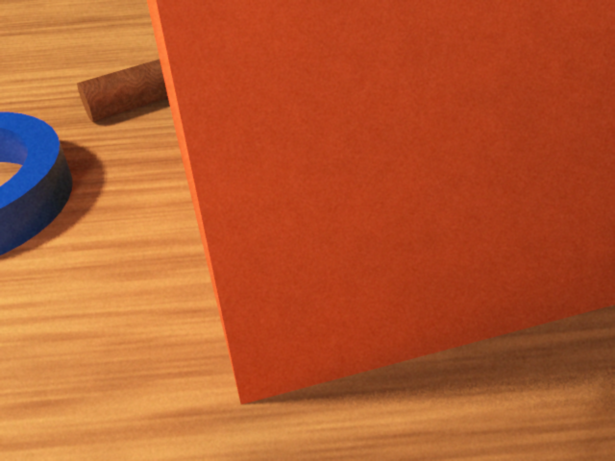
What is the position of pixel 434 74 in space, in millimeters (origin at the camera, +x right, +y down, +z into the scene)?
(34, -42, 176)

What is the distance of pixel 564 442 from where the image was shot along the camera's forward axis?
22.5 cm

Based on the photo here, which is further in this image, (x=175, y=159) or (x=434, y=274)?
(x=175, y=159)

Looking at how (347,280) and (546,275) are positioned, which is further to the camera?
(546,275)

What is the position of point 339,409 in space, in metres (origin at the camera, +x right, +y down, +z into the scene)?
(0.012, 0.066, 0.240)

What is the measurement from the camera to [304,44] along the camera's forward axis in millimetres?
160

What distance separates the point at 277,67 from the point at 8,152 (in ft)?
0.870

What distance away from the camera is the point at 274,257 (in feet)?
0.663

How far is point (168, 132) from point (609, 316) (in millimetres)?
260

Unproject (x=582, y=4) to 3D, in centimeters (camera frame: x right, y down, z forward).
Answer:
(7.4, -6.1, 17.5)

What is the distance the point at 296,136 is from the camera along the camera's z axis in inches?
6.95

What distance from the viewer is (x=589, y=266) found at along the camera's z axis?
249 millimetres

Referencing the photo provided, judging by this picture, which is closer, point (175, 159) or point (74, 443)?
point (74, 443)

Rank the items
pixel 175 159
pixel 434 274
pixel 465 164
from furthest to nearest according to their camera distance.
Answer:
pixel 175 159 > pixel 434 274 > pixel 465 164

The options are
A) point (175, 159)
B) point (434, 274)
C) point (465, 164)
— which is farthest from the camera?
point (175, 159)

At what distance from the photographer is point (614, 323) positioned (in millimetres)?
263

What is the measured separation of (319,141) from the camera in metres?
0.180

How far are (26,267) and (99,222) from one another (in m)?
0.041

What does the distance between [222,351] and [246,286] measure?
0.067m

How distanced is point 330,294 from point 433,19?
0.095 metres

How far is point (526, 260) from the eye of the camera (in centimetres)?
23.7

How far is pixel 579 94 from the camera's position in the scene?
195 mm

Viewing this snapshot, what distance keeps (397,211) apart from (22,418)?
160 millimetres
